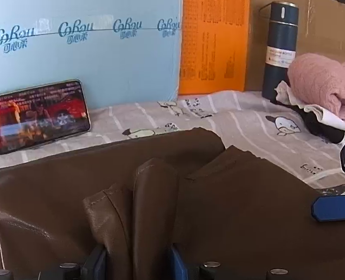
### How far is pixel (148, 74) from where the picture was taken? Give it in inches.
19.1 in.

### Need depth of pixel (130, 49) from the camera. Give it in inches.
17.5 in.

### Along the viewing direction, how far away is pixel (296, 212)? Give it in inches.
7.4 in.

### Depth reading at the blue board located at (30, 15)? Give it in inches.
12.6 in.

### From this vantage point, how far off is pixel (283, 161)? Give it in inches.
13.2 in.

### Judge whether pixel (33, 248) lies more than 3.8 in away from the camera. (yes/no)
Yes.

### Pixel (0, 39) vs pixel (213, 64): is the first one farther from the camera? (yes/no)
No.

